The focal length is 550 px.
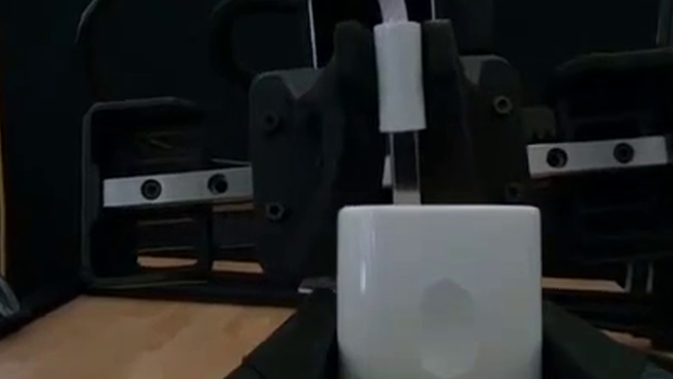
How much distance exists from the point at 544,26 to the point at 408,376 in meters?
1.06

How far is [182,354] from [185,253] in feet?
1.31

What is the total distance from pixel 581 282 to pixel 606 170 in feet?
2.12

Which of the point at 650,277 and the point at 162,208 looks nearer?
the point at 162,208

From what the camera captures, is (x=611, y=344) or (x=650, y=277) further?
(x=650, y=277)

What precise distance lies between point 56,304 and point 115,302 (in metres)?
0.06

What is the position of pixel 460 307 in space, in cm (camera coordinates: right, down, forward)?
(1.9, 1.8, 8.2)

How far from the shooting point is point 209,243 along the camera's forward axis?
17.0 cm

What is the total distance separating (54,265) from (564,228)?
1351mm

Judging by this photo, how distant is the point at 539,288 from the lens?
0.270 feet

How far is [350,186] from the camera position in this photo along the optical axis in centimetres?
13.7

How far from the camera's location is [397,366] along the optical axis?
0.08 m

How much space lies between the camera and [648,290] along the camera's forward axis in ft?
2.00

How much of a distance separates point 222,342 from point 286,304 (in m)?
0.11

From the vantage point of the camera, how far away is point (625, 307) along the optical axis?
59.6 centimetres

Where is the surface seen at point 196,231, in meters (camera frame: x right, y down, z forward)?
(-0.042, 0.013, 0.168)

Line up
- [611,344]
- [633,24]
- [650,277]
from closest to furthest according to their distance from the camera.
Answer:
[611,344], [650,277], [633,24]

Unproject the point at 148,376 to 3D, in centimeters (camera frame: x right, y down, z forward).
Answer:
(-16.8, 16.8, 49.0)

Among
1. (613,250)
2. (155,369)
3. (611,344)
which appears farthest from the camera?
(155,369)

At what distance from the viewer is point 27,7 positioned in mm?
1230

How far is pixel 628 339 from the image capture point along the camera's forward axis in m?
0.53

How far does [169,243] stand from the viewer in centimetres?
16.9

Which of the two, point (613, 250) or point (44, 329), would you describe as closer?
point (613, 250)
